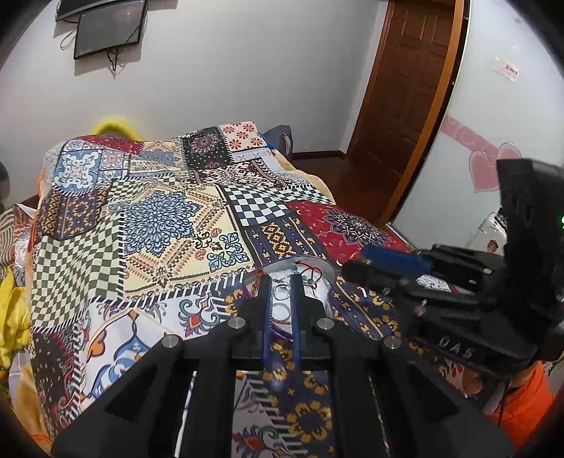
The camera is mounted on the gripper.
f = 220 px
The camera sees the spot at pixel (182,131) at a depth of 117.7 cm.
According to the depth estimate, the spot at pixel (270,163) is 63.9 cm from the camera.
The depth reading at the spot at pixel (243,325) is 7.8 cm.
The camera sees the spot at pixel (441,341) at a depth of 7.0 cm.
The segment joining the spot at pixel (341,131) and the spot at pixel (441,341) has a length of 224.2 cm.
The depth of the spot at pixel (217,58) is 96.3 cm.
